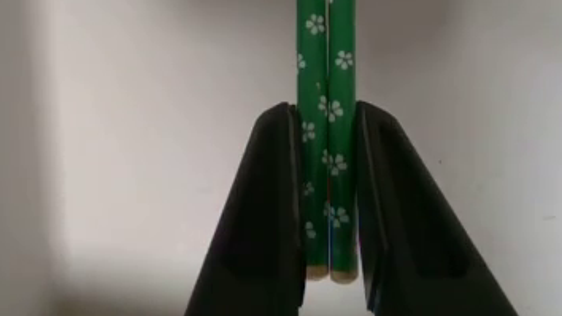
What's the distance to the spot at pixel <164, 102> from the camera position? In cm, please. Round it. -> approx. 19 centimeters
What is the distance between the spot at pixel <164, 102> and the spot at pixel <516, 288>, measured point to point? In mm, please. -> approx. 146 millimeters
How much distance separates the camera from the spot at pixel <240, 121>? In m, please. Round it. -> approx. 0.19 meters
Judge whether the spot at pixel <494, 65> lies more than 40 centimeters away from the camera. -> no
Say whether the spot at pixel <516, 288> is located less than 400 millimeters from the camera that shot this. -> yes
